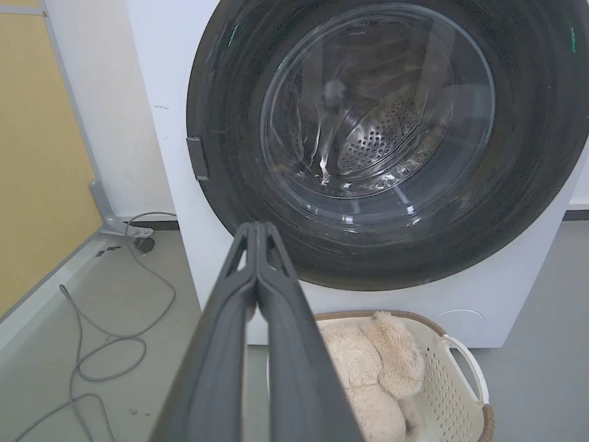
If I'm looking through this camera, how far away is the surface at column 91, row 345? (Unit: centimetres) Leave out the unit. 70.8
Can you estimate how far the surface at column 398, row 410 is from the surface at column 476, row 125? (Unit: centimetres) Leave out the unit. 43.9
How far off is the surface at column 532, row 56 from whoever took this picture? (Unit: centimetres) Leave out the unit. 34.2
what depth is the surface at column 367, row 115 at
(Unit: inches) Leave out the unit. 17.9
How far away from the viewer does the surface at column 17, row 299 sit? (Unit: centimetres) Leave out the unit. 73.0
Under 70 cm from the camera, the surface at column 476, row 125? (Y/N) Y.
